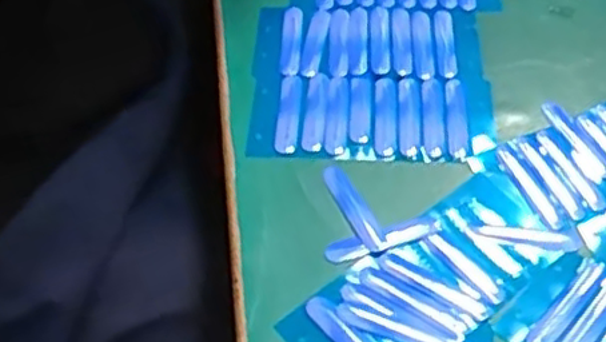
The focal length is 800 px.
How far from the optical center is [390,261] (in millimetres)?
343

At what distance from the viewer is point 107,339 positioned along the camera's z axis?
0.538m

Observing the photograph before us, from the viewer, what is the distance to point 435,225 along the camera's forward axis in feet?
1.161

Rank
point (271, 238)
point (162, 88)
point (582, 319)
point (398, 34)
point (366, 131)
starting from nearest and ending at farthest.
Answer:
point (582, 319) → point (271, 238) → point (366, 131) → point (398, 34) → point (162, 88)

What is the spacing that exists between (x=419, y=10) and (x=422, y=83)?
5.8cm

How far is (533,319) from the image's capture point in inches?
12.71

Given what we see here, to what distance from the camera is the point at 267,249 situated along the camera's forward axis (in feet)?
1.148

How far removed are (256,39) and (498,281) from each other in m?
0.186

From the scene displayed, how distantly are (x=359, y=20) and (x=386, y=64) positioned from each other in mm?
37

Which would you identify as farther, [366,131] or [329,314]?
[366,131]

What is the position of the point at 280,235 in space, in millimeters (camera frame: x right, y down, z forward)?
(-9, 28, 354)

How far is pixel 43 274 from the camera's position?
1.719 feet

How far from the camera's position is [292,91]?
1.330 feet

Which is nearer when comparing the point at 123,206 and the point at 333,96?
the point at 333,96

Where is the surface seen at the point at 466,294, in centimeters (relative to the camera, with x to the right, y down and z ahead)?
(6.9, 5.2, 33.6)

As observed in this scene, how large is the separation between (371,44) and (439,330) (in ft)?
0.548

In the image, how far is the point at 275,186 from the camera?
371 millimetres

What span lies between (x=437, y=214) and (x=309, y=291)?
0.069m

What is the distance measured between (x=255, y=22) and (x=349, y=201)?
0.133m

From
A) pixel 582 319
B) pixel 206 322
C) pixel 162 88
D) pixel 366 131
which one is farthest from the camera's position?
pixel 162 88

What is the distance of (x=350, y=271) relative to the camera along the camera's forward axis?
340mm

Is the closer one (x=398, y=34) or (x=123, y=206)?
(x=398, y=34)

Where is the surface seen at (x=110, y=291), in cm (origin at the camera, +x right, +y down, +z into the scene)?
(-11.9, 7.5, 52.0)
